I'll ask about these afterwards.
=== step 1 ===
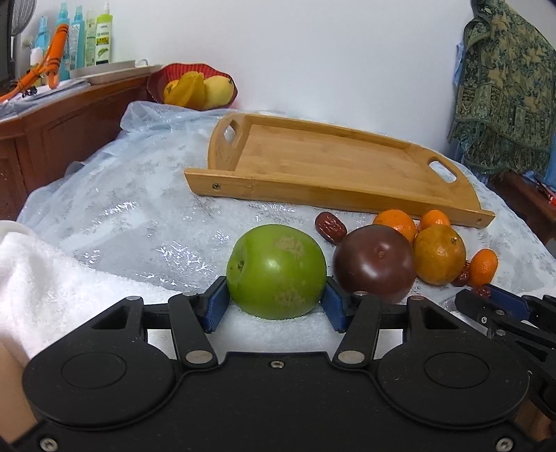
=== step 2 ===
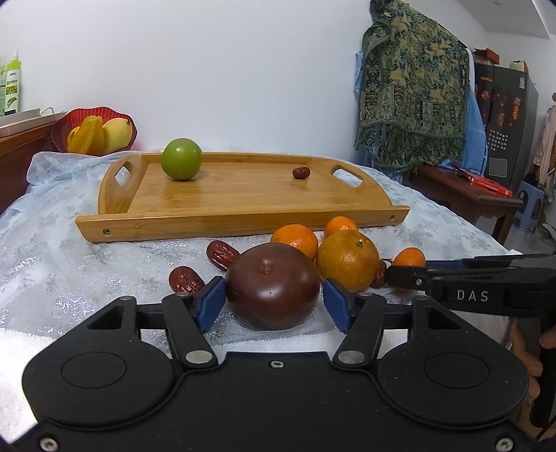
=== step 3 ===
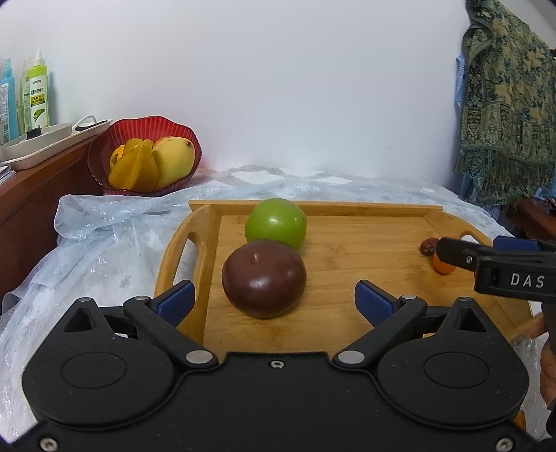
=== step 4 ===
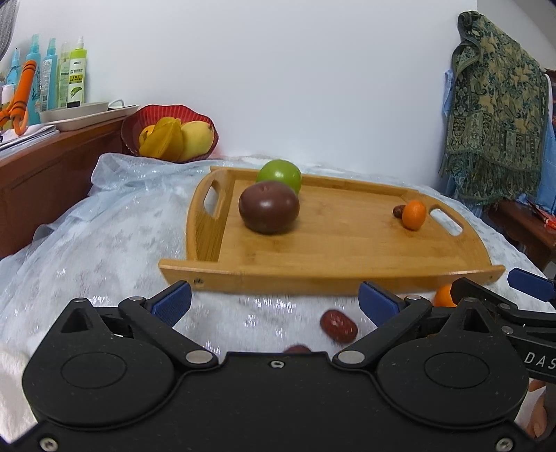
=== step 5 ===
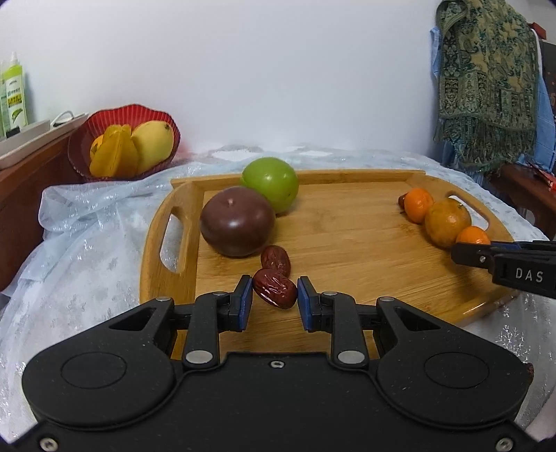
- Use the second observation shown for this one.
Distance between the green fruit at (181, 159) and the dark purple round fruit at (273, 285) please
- approximately 253 millimeters
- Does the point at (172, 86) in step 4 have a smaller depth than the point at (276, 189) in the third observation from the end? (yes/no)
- no
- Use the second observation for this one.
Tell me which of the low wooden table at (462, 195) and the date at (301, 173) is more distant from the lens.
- the low wooden table
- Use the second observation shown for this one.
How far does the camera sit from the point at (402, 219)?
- approximately 319 millimeters
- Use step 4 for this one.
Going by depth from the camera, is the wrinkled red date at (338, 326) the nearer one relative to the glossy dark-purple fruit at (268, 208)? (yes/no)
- yes
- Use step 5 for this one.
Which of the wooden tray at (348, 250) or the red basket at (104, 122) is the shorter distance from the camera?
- the wooden tray
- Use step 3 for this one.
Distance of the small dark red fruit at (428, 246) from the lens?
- approximately 265 millimeters
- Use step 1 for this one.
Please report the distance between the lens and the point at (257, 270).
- approximately 133 millimeters
